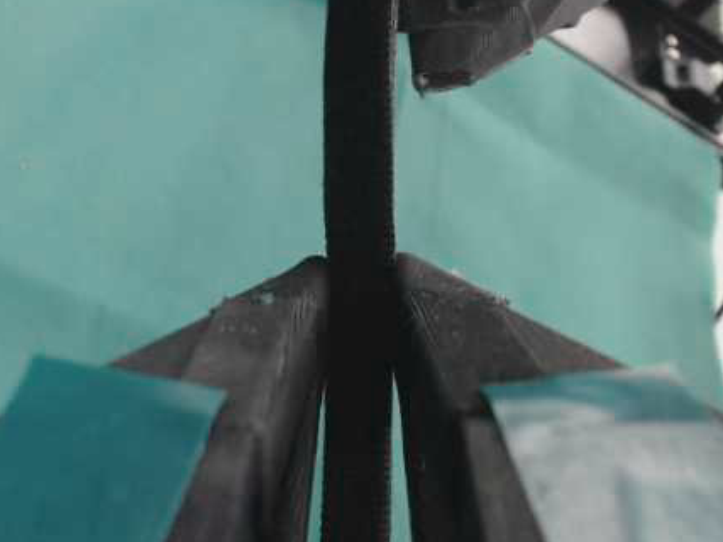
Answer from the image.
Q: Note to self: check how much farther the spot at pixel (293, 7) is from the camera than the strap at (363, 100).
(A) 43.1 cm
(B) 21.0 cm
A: A
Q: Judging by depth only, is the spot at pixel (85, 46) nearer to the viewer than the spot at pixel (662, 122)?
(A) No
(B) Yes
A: B
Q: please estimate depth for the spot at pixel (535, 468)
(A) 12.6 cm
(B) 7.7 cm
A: B
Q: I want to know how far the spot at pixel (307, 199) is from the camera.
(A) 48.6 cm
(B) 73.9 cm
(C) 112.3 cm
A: A
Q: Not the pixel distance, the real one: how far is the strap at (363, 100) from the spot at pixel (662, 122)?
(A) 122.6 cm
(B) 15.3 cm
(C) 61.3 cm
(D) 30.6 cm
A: C
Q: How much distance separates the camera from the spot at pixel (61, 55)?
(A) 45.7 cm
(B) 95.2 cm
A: A
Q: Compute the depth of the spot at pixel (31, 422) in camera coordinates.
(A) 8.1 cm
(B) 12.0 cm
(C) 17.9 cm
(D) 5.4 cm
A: A
